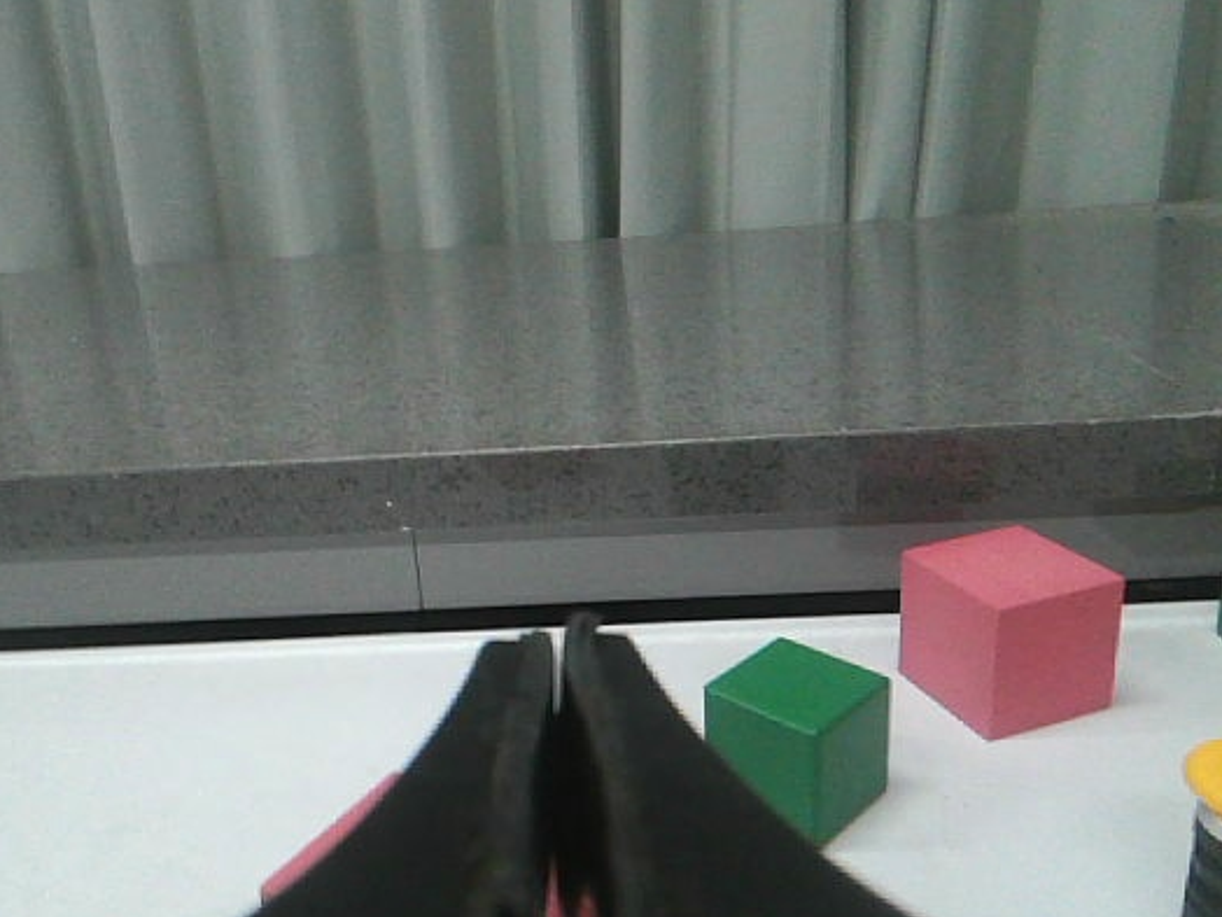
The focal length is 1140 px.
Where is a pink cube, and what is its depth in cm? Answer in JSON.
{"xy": [1010, 619], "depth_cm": 43.9}
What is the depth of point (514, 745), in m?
0.095
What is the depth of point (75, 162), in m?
1.166
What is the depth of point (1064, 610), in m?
0.446
